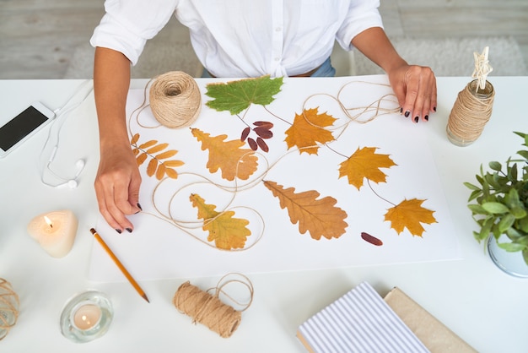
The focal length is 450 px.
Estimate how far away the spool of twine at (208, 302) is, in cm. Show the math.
Edge pixels: (172, 300), (252, 300)
Physical span parallel to the image plane ≈ 11.7 cm
Span in pixels = 252 - 172 = 80 px
Distance from the camera = focal length · physical span / span in pixels = 450 · 11.7 / 80 = 65.8 cm
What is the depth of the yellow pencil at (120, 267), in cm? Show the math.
Edge pixels: (90, 228), (149, 303)
Physical span parallel to the image plane ≈ 14.8 cm
Span in pixels = √((149 - 90)² + (303 - 228)²) = 95 px
Distance from the camera = focal length · physical span / span in pixels = 450 · 14.8 / 95 = 70.1 cm
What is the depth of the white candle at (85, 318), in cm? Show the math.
Edge pixels: (73, 316), (101, 316)
Physical span parallel to the image plane ≈ 4.1 cm
Span in pixels = 101 - 73 = 28 px
Distance from the camera = focal length · physical span / span in pixels = 450 · 4.1 / 28 = 65.9 cm
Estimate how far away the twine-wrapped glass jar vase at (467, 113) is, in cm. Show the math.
Edge pixels: (487, 80), (460, 146)
Physical span parallel to the image plane ≈ 12.2 cm
Span in pixels = √((487 - 460)² + (146 - 80)²) = 71 px
Distance from the camera = focal length · physical span / span in pixels = 450 · 12.2 / 71 = 77.3 cm
